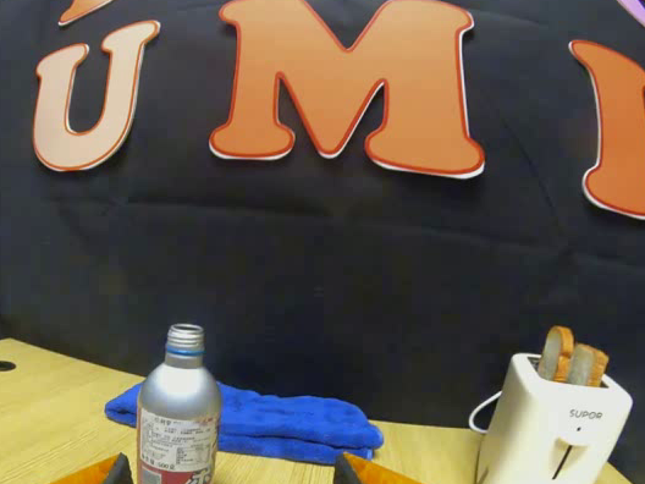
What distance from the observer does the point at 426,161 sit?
484 millimetres

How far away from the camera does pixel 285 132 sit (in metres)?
0.500

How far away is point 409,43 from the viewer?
477mm

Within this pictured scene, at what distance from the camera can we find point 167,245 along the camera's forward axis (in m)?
0.527

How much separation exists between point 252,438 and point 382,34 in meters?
0.613

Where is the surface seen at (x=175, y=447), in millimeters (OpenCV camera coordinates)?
(-91, 153, 211)

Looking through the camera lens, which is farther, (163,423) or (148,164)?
(148,164)

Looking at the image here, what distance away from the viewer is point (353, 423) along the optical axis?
442 millimetres

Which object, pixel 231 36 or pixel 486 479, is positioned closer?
pixel 486 479

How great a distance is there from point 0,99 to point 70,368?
622 millimetres

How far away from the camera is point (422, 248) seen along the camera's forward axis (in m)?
0.495

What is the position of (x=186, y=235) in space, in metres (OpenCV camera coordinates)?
(-0.188, -0.013, 0.521)

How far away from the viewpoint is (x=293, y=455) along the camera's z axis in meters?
0.378

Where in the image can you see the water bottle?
[177, 429]

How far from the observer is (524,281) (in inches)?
19.37

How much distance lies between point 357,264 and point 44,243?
0.514 meters

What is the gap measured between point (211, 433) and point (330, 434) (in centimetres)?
20.6

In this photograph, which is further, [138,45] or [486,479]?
[138,45]
